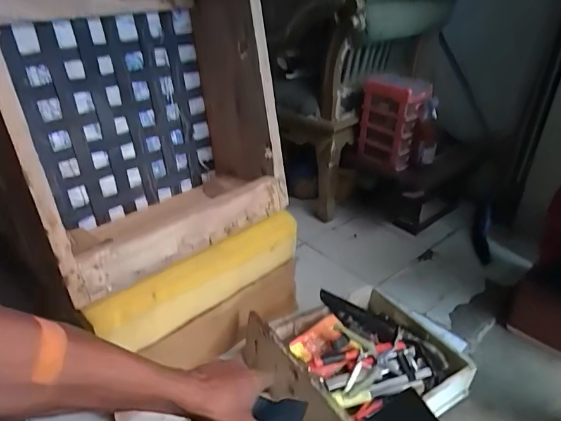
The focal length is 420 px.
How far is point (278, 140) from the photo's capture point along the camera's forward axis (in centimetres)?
95.9

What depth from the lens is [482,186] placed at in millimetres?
1559

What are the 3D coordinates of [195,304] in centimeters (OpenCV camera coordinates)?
(-17.4, 19.3, 86.9)

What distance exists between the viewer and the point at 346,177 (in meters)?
1.480

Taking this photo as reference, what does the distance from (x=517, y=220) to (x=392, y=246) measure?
0.402m

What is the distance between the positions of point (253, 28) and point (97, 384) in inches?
34.81

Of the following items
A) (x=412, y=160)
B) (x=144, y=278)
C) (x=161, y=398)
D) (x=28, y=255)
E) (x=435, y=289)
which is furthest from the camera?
(x=412, y=160)

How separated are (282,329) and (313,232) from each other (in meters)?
0.573

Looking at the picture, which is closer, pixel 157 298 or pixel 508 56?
pixel 157 298

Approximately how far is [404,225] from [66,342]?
130.9 centimetres

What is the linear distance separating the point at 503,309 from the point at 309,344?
1.940ft

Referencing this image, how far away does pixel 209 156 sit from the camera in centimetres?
104.6

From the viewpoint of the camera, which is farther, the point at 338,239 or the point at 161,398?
the point at 338,239

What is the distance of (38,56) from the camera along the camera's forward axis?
29.30 inches

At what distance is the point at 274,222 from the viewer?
0.979 meters

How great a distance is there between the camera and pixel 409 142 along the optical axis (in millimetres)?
1352

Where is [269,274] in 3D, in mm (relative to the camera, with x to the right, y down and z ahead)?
(-27, 153, 1019)

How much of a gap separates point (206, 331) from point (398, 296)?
56.7 cm

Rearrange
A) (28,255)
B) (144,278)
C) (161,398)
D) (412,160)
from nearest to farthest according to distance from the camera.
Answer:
(161,398) < (144,278) < (28,255) < (412,160)

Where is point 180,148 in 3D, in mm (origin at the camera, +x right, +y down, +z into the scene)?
(-241, -149, 1023)

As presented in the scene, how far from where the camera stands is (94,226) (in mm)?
908

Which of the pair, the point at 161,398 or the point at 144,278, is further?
the point at 144,278

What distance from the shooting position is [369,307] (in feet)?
3.623
